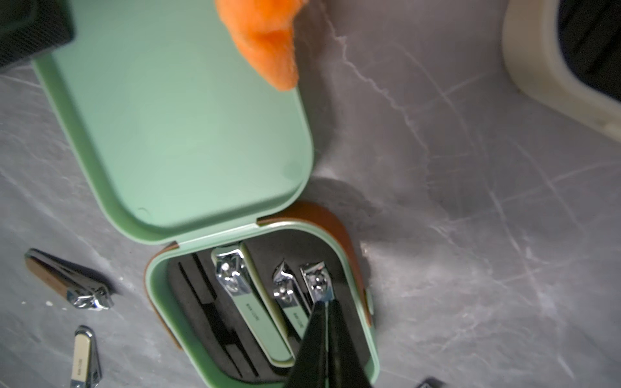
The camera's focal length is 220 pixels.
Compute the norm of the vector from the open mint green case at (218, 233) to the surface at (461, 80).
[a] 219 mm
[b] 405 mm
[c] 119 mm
c
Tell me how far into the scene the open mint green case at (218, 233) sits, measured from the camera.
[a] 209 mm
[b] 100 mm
b
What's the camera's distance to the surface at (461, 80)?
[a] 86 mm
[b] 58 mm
a
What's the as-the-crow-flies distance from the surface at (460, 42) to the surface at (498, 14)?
14 mm.
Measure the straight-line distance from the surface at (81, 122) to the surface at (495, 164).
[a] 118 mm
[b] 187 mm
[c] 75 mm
b
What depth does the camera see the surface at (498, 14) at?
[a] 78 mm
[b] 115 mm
a
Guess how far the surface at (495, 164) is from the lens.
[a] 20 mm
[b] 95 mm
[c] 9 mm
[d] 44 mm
b
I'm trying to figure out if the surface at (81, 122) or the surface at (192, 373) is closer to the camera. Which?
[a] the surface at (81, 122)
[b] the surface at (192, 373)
a
